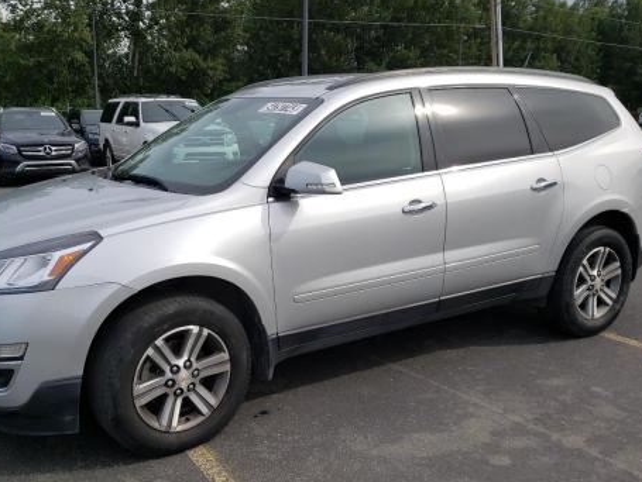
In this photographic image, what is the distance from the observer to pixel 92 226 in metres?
3.23

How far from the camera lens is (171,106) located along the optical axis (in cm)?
1654

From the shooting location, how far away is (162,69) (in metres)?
49.4

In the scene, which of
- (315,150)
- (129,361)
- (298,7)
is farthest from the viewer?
(298,7)

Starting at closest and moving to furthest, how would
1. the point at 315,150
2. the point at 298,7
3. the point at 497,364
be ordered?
the point at 315,150 → the point at 497,364 → the point at 298,7

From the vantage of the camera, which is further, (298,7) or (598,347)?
(298,7)

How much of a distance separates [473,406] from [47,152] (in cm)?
1228

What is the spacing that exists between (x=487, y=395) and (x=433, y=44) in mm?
52799

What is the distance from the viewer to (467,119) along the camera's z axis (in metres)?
4.47

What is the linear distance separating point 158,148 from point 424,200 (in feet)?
5.70

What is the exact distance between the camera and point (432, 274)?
164 inches

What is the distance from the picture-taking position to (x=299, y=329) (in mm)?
3733

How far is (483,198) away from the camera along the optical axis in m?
4.36

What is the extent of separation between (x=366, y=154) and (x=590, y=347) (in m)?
2.12

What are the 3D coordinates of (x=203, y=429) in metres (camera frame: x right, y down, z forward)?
(-0.56, 0.89, 3.42)

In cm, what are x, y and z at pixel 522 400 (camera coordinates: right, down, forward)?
(110, 87, 403)

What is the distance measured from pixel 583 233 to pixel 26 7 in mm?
47880

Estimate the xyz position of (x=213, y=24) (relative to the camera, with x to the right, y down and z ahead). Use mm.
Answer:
(-7320, -14735, 49635)

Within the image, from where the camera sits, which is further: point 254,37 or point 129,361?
point 254,37

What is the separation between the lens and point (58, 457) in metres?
3.32

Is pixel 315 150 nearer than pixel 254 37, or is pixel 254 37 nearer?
pixel 315 150

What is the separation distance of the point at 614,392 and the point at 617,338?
105 centimetres

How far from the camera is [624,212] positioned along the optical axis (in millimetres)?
5113
